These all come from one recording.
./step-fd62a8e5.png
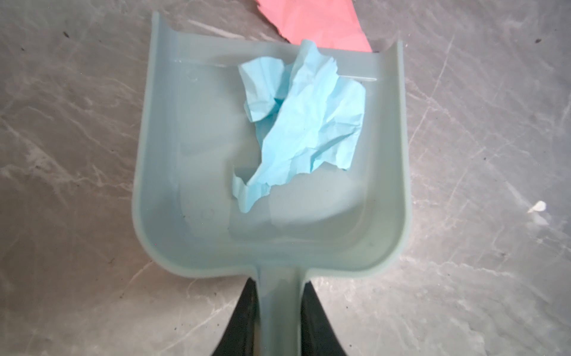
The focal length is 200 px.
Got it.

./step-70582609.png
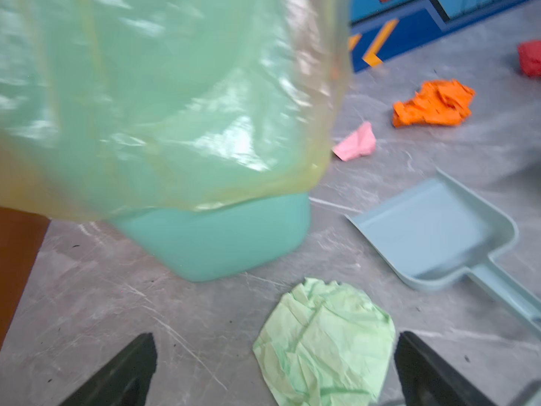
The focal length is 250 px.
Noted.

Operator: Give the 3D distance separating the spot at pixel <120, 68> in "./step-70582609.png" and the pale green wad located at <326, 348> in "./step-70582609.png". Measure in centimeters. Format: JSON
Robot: {"estimate_cm": 23.0}
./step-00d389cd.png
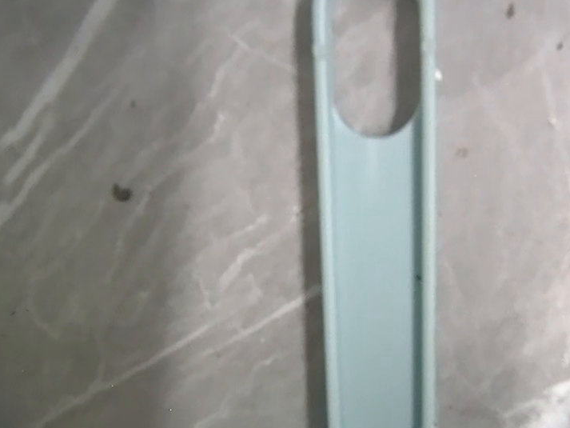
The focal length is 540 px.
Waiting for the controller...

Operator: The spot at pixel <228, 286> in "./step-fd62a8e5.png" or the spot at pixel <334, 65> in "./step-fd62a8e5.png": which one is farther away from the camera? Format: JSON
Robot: {"estimate": "spot at pixel <228, 286> in \"./step-fd62a8e5.png\""}
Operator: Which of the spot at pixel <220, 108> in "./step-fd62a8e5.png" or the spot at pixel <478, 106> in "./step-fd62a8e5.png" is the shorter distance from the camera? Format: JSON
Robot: {"estimate": "spot at pixel <220, 108> in \"./step-fd62a8e5.png\""}
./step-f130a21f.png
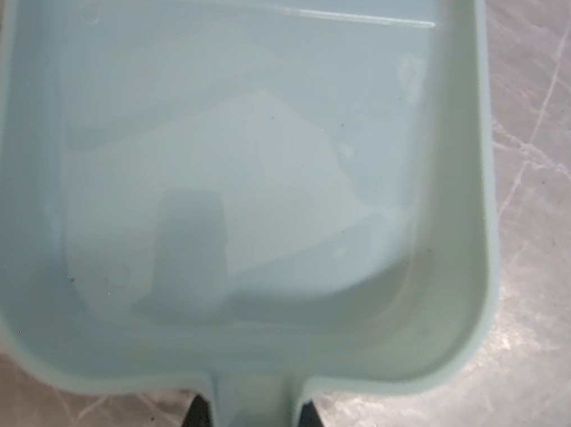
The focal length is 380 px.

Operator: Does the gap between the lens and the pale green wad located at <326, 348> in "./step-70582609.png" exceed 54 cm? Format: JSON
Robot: {"estimate": false}
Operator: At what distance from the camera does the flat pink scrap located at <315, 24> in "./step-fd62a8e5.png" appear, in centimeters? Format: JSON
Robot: {"estimate_cm": 11.5}
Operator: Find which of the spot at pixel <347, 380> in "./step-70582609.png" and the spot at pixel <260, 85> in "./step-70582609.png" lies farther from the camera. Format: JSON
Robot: {"estimate": "spot at pixel <347, 380> in \"./step-70582609.png\""}
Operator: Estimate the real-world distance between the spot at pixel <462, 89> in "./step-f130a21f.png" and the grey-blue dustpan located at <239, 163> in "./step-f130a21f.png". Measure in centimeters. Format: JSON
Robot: {"estimate_cm": 7.0}
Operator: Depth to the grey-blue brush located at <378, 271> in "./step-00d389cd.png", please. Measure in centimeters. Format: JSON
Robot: {"estimate_cm": 9.1}
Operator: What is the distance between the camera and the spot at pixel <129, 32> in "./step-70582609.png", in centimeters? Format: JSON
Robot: {"estimate_cm": 10.0}
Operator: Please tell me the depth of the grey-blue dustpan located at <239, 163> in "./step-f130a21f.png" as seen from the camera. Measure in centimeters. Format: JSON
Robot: {"estimate_cm": 11.1}
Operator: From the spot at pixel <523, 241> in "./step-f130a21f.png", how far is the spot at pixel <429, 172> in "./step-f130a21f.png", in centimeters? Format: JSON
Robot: {"estimate_cm": 4.1}
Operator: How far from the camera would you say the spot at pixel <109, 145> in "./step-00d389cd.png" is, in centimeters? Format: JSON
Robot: {"estimate_cm": 10.0}
